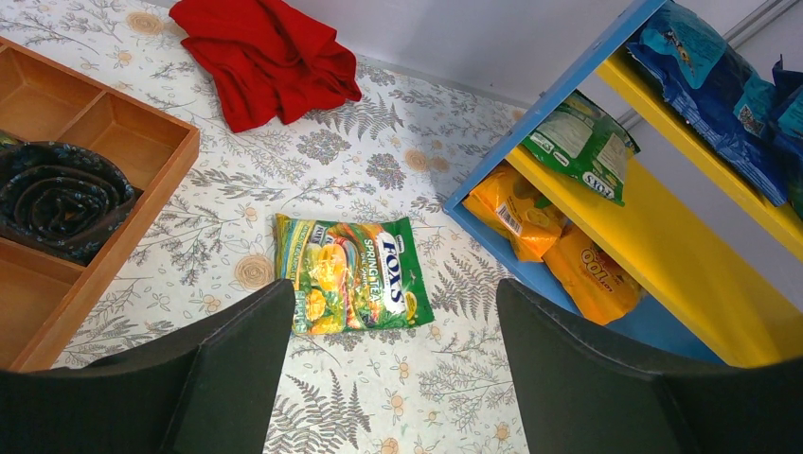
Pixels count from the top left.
the green candy bag at <349, 265> width across	16.5 cm
the wooden tray at <60, 106> camera distance	40.9 cm
estimated depth of the green candy bag at <349, 265>	43.8 cm
